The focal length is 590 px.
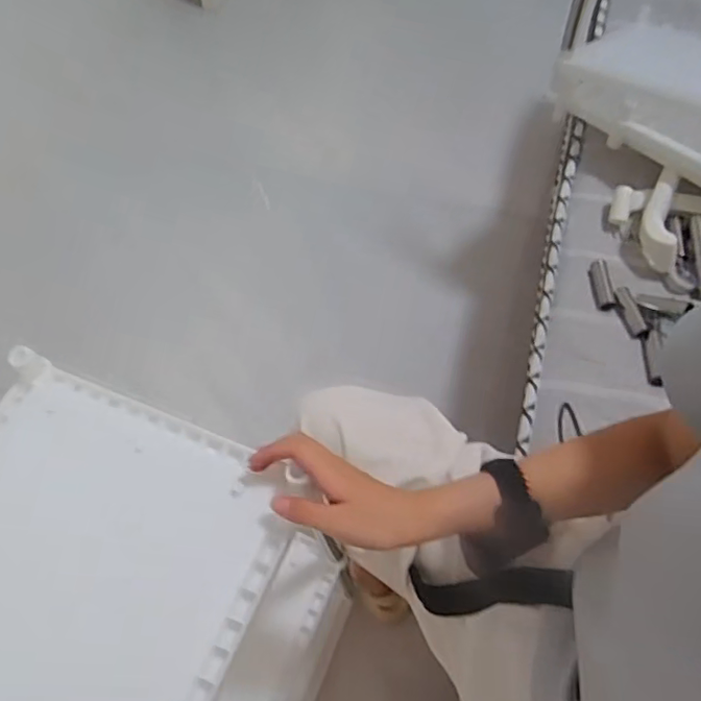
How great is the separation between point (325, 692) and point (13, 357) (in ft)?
2.47

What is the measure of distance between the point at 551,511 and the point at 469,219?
1225 millimetres

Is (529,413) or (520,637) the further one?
(529,413)

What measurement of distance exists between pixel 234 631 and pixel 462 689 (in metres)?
0.27

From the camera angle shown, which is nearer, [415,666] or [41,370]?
[41,370]

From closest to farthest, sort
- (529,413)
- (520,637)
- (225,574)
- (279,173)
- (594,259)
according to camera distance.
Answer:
(520,637), (225,574), (529,413), (594,259), (279,173)

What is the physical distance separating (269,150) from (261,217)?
182 millimetres

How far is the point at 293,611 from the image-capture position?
27.54 inches

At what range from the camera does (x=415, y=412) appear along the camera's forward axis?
2.327ft

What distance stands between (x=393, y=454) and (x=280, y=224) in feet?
3.61

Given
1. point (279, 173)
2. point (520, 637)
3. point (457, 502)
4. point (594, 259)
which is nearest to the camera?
point (457, 502)

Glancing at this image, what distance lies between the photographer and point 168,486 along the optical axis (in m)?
0.62

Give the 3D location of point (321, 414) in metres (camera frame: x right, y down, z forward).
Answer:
(-0.034, 0.075, 0.689)

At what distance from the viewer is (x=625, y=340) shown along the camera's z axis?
79.9 centimetres

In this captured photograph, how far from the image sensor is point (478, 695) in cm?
53.3

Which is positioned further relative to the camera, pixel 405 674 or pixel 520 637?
pixel 405 674

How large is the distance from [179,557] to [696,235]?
2.740 feet

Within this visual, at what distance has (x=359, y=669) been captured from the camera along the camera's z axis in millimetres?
999

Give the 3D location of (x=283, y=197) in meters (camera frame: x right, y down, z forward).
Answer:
(-0.182, -0.412, 1.586)

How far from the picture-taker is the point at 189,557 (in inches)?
24.10

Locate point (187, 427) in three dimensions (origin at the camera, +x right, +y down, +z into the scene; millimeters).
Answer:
(-140, 66, 502)

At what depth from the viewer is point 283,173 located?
1547 mm

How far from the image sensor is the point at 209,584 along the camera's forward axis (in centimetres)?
60.8
